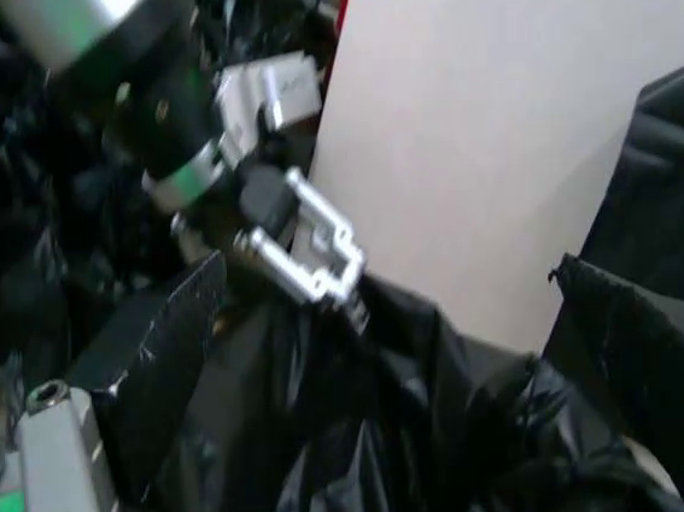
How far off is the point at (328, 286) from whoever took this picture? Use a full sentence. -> The point at (328, 286) appears at a camera distance of 7.9 in.
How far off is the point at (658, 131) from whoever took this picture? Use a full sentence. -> The point at (658, 131) appears at a camera distance of 13.6 in.
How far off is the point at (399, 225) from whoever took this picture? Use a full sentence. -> The point at (399, 225) appears at a camera distance of 24.2 in.
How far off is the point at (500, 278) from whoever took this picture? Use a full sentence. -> The point at (500, 278) appears at a camera distance of 20.1 in.
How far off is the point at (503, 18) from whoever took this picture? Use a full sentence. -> The point at (503, 18) appears at a camera distance of 19.8 in.
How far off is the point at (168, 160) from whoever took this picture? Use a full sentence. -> The point at (168, 160) appears at a camera distance of 7.1 in.
